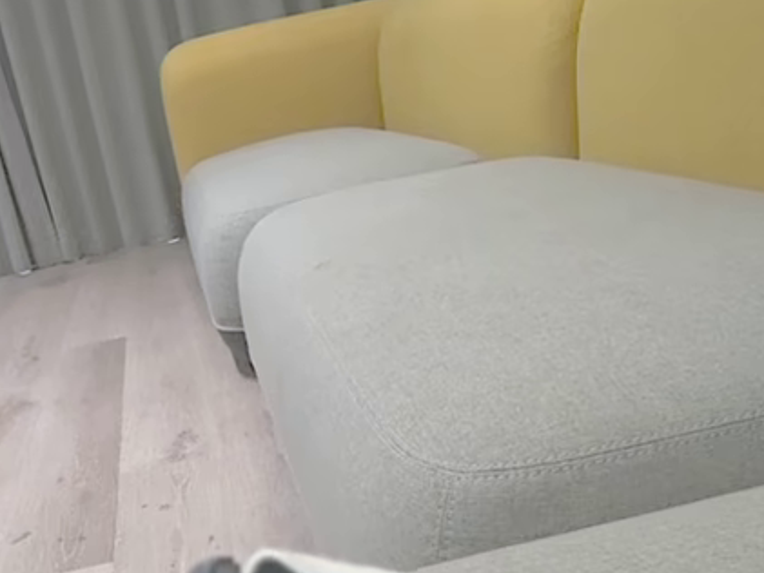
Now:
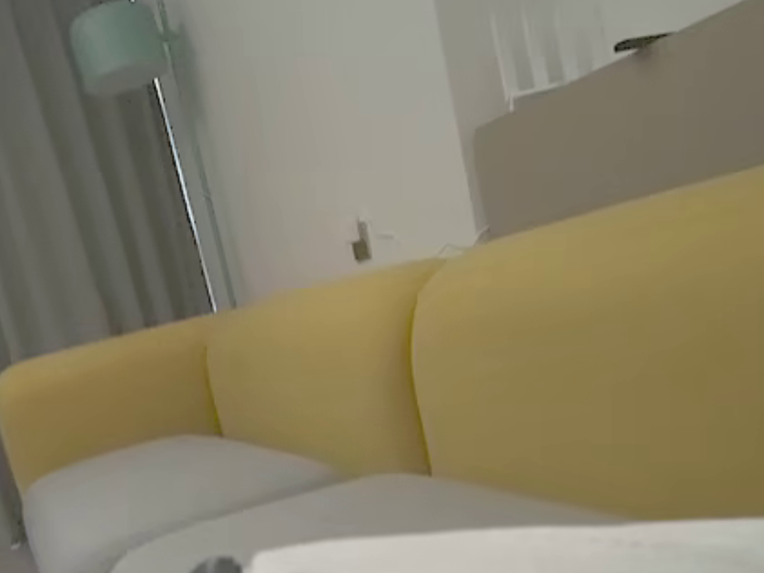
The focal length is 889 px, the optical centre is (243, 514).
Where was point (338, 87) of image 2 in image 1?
out of view
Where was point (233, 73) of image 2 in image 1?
out of view
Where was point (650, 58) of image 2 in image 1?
out of view
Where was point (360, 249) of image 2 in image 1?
out of view
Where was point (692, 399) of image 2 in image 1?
out of view
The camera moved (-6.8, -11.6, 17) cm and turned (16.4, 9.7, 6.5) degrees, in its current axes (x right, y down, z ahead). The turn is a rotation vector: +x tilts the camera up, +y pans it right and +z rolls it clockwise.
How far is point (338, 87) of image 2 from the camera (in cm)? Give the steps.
Match in image 1: out of view, so can't triangulate
Estimated depth ≈ 202.5 cm
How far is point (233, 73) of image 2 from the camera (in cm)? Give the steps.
Match in image 1: out of view, so can't triangulate
Estimated depth ≈ 258.9 cm
